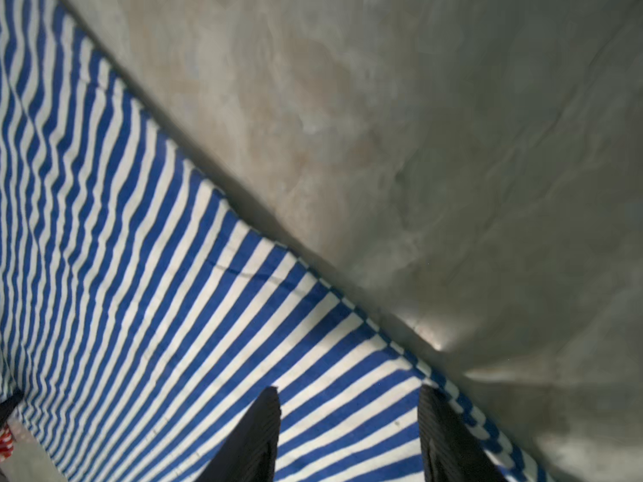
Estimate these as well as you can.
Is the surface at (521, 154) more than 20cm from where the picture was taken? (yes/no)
no
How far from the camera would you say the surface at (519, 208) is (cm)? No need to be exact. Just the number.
6
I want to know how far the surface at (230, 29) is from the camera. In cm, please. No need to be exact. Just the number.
9
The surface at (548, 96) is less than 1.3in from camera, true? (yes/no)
no
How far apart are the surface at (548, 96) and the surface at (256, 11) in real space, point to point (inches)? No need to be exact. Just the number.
3
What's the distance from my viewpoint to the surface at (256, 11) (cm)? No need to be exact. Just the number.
8
